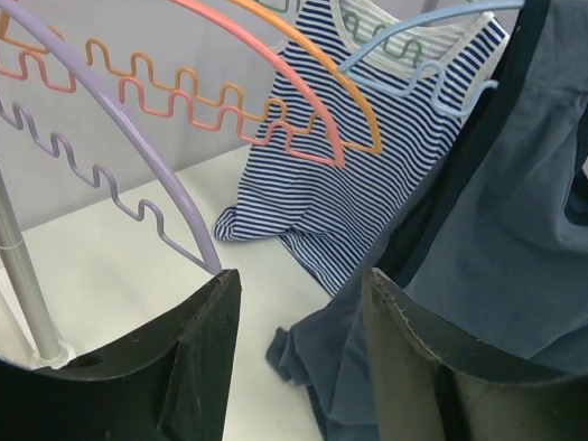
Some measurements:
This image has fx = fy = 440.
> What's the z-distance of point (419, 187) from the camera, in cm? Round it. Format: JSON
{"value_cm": 38}
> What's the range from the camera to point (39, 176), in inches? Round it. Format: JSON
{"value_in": 28}
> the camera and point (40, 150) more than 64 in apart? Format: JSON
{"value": false}
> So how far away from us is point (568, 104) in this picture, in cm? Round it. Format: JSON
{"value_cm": 31}
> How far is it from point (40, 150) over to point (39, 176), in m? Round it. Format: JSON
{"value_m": 0.05}
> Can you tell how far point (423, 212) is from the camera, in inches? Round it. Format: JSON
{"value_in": 15}
